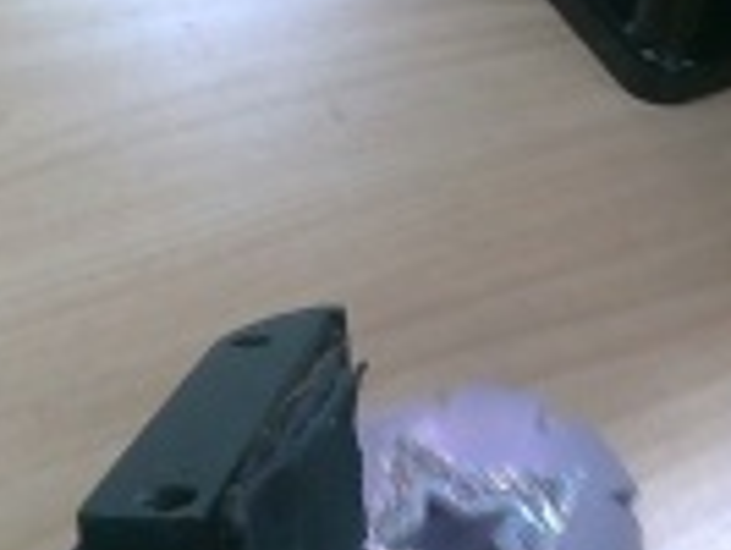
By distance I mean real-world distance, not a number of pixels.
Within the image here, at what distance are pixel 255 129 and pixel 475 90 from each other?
5.7cm

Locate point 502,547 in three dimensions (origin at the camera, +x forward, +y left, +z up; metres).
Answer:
(0.177, -0.021, -0.041)

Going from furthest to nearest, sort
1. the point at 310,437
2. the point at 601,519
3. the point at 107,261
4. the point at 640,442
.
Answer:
the point at 107,261, the point at 640,442, the point at 601,519, the point at 310,437

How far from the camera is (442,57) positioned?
0.326 m

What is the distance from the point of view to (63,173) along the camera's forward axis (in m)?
0.296

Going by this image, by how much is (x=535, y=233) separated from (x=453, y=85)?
0.178 feet

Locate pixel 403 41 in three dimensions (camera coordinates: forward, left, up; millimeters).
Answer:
(330, -12, 62)

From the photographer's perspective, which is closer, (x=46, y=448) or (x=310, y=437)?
(x=310, y=437)

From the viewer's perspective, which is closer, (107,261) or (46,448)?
(46,448)

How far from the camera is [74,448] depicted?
0.247 meters

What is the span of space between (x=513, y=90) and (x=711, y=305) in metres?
0.083

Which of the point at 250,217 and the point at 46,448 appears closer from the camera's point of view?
the point at 46,448

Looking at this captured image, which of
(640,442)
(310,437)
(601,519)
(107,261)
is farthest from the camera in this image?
(107,261)

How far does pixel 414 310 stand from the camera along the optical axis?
0.884 feet

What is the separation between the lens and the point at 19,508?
23.8 centimetres

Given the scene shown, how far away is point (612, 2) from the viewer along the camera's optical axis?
0.323m

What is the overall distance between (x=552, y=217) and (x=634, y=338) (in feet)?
0.132

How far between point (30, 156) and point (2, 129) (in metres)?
0.012

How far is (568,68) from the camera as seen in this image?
324 mm

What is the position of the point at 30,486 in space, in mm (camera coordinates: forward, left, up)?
(241, 63, -41)

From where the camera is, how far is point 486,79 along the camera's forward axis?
32.1 centimetres

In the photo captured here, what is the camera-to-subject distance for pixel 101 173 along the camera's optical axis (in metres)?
0.297

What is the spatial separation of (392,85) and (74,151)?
7.9cm
